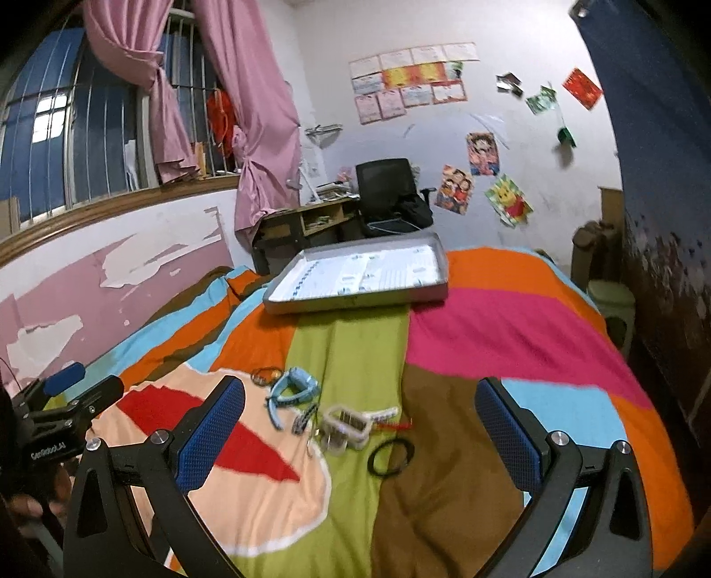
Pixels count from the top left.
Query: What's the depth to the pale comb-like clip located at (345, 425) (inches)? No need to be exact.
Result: 12 inches.
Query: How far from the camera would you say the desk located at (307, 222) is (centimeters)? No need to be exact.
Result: 143 centimeters.
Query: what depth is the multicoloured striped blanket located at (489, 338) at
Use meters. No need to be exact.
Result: 0.37 meters.
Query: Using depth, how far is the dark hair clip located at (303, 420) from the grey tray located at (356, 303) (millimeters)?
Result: 207 millimeters.
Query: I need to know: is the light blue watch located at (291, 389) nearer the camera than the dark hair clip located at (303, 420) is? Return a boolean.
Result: False
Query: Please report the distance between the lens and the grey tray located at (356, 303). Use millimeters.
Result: 450 millimeters.
